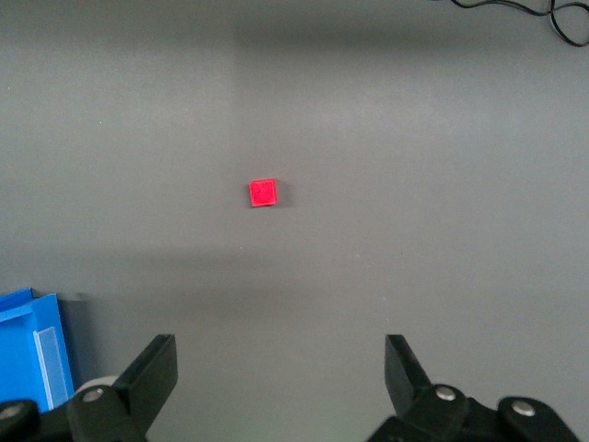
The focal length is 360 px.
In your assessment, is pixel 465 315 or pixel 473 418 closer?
pixel 473 418

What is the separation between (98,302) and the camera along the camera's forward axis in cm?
61.2

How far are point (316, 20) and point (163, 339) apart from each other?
0.52 metres

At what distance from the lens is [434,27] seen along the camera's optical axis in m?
0.52

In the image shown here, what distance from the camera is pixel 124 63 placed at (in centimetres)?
54.2

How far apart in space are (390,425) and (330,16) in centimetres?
56.1

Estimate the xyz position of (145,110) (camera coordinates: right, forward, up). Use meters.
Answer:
(-0.236, 0.553, 0.174)

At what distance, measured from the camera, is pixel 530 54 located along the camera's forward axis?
1.708 feet

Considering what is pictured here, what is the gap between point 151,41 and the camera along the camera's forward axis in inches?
21.05

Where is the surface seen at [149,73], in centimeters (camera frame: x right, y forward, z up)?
(-22.6, 54.3, 22.9)

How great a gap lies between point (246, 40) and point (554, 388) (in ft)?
2.53

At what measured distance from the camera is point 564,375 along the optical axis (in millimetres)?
607

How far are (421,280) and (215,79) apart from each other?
18.01 inches

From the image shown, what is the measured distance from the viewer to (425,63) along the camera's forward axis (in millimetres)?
528

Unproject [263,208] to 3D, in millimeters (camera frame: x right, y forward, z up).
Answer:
(-53, 573, 22)

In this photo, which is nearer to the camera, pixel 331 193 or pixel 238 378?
pixel 331 193

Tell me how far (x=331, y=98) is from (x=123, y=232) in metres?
0.40

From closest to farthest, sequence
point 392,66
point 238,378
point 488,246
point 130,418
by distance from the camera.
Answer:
point 130,418, point 392,66, point 488,246, point 238,378

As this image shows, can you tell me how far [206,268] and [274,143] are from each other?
235mm

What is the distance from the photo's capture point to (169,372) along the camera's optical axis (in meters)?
0.14

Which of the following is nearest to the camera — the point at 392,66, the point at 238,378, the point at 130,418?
the point at 130,418

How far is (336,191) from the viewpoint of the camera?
1.855 feet
